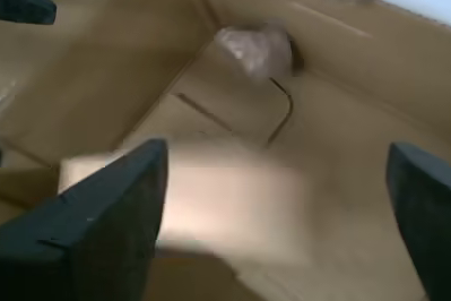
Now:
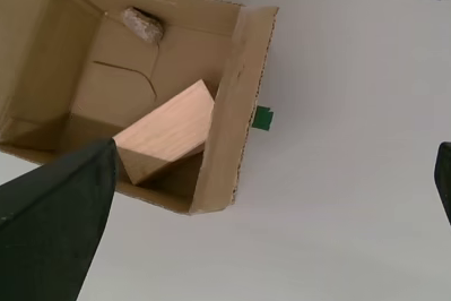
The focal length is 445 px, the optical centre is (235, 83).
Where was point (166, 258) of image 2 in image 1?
out of view
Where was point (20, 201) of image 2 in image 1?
on the gripper
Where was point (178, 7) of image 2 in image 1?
[363, 44]
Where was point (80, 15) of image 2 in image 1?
[185, 14]
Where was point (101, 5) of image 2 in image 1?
[222, 10]
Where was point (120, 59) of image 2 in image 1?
[219, 105]
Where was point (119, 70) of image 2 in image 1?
[210, 123]
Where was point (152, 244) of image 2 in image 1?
out of view
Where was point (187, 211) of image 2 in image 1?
out of view
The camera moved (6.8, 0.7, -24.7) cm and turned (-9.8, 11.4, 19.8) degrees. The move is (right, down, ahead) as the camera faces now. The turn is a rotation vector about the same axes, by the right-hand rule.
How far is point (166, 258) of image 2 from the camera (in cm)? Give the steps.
Match in image 1: out of view, so can't triangulate
Depth ~ 49.8 cm
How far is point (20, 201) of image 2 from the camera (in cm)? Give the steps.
Match in image 1: it moves with the camera, so can't triangulate
Depth ~ 7.0 cm
